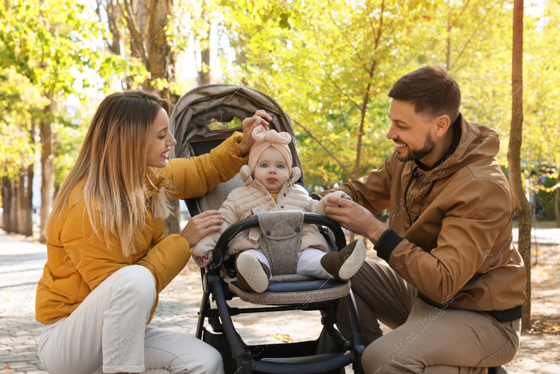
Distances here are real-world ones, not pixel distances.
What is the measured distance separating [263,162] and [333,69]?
16.4 ft

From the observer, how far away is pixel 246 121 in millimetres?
3246

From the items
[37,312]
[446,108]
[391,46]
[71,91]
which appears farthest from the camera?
[71,91]

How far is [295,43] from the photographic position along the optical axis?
768 centimetres

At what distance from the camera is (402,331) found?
247 centimetres

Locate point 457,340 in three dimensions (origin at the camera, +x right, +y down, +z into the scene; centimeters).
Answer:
(92, 80, 241)

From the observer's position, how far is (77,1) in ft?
25.5

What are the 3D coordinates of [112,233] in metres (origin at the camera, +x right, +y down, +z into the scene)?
(-0.84, 0.23, 2.31)

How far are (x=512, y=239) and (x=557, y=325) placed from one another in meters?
3.62

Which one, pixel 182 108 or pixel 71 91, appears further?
pixel 71 91

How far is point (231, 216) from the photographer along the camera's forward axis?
2.99m

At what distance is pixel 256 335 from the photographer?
480 cm

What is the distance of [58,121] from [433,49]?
10.9 metres

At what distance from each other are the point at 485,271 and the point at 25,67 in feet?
27.7

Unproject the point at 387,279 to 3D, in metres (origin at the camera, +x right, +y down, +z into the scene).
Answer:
(0.74, 0.63, 3.17)

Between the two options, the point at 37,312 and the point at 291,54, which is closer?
the point at 37,312

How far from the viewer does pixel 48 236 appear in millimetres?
2354

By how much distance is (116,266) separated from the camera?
231cm

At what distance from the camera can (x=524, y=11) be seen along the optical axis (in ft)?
30.0

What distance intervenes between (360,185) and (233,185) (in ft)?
3.18

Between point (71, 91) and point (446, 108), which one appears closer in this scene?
point (446, 108)

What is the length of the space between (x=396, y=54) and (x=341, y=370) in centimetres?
574

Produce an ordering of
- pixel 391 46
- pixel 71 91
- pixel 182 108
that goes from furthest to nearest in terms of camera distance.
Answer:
pixel 71 91, pixel 391 46, pixel 182 108
